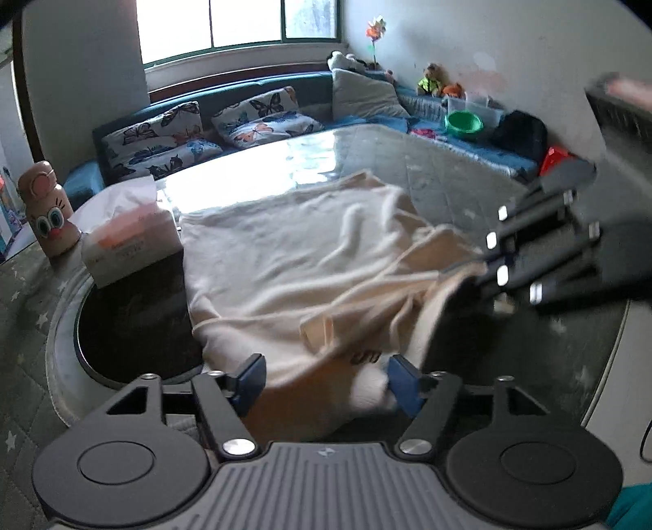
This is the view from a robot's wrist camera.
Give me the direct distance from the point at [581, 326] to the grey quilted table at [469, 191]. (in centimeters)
28.2

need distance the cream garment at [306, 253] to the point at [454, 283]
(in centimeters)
17.4

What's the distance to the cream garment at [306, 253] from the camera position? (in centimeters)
31.3

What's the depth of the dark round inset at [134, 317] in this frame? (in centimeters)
25.9

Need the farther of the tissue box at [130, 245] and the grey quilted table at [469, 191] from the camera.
grey quilted table

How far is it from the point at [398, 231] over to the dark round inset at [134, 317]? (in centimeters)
29.4

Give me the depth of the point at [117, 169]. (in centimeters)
124.8

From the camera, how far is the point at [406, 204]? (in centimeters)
34.9

